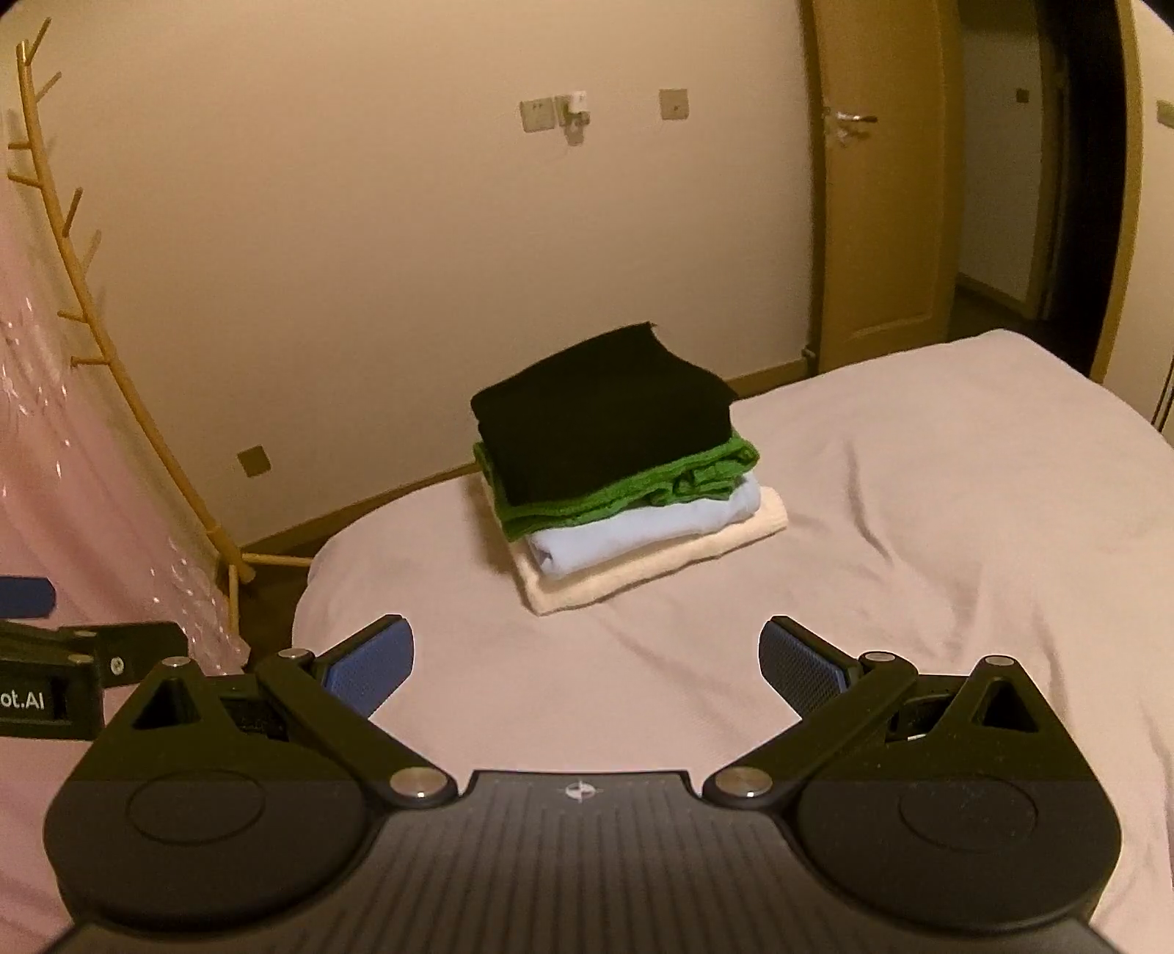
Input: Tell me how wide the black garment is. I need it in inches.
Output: Roughly 10.2 inches
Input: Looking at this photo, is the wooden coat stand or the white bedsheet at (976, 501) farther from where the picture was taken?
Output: The wooden coat stand
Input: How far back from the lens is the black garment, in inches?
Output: Roughly 22.7 inches
